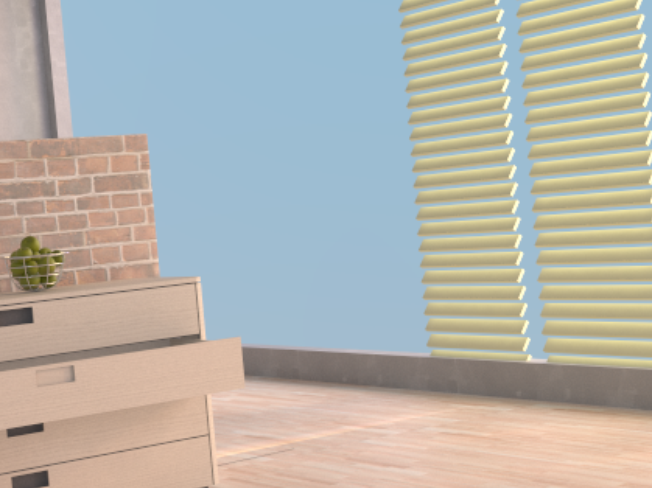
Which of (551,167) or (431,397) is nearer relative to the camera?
(551,167)

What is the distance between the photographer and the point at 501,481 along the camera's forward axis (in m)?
3.75

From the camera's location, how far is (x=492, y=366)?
5.31 m

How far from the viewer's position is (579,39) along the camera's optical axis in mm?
4868

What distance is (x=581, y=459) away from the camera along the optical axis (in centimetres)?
397

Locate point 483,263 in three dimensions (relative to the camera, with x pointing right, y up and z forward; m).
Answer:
(0.60, -0.08, 5.33)

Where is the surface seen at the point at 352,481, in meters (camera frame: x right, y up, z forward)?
(0.07, -0.67, 3.90)

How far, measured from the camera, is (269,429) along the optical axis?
4931mm

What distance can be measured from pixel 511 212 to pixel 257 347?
1.82 meters

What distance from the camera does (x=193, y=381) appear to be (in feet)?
11.9

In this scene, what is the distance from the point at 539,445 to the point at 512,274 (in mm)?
1119

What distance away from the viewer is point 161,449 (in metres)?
3.79

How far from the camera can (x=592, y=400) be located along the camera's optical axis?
4.93m

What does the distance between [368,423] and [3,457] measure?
1.71 meters

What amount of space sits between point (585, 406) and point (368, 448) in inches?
36.6

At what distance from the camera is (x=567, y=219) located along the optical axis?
5.00 meters

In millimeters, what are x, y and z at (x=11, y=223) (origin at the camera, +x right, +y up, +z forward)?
(-930, 62, 4031)

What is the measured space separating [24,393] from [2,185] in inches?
35.6

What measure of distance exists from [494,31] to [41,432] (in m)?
2.49
